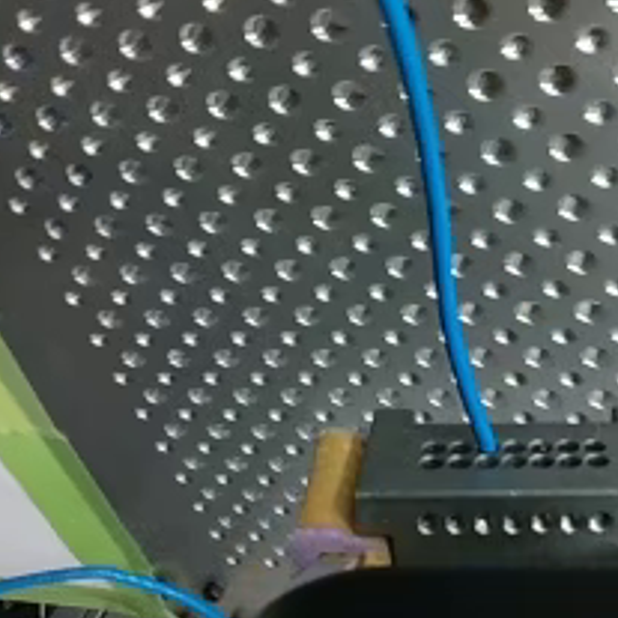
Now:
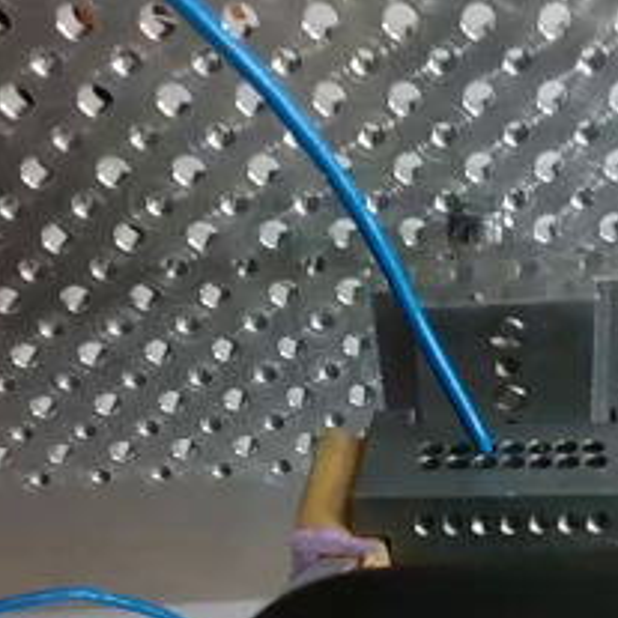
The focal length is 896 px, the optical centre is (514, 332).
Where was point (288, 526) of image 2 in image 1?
out of view
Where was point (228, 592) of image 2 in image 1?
out of view
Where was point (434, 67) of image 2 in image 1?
out of view
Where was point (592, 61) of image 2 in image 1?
out of view
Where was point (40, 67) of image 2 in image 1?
out of view
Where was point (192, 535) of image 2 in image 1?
out of view
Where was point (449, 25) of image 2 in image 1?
out of view
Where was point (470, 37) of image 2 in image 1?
out of view
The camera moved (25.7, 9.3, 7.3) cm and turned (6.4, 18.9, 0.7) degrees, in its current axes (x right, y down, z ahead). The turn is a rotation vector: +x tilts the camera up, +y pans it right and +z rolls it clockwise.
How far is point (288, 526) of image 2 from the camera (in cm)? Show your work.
Match in image 1: out of view, so can't triangulate
Estimated depth: about 32.9 cm
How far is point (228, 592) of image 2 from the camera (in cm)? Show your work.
Match in image 1: out of view, so can't triangulate
Estimated depth: about 34.6 cm
